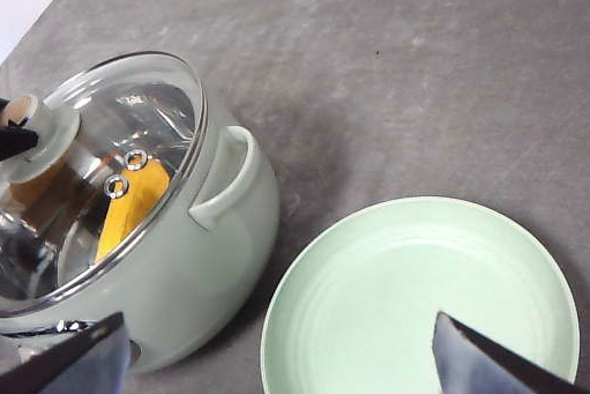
**Question:** Does the steamer at (216, 250) fit in 0.4 metres of space side to side? True or false?
**Answer:** True

**Question:** The steamer at (216, 250) is how far from the camera? Give it in m. Round it. Use a full sentence.
**Answer:** Along the camera's viewing axis, the steamer at (216, 250) is 0.36 metres out.

**Question:** Give the depth of the plate at (423, 343) relative to the camera. Give it in m. Round it. Use a full sentence.
**Answer:** The distance between the camera and the plate at (423, 343) comes out to 0.34 metres.

**Question:** what is distance between the plate at (423, 343) and the steamer at (216, 250)
Give it in m. Round it. Use a full sentence.
**Answer:** Taking depth into account, the plate at (423, 343) and the steamer at (216, 250) are 0.15 metres apart.

**Question:** Quick one: depth of the yellow-orange corn at (132, 209)? Give it in m. Round it. Use a full sentence.
**Answer:** The yellow-orange corn at (132, 209) appears at a camera distance of 0.42 metres.

